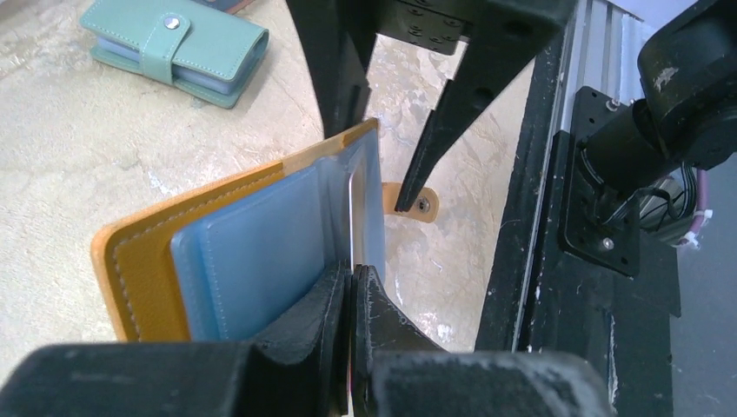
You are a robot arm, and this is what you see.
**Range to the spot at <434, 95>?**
34.3 centimeters

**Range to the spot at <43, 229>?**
21.2 centimeters

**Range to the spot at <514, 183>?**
32.2 centimeters

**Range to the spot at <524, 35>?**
10.2 centimeters

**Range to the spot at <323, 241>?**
13.7 centimeters

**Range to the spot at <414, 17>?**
15.1 centimeters

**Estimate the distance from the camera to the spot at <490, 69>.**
11.9 centimeters

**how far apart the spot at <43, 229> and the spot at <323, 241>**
18.7 centimeters

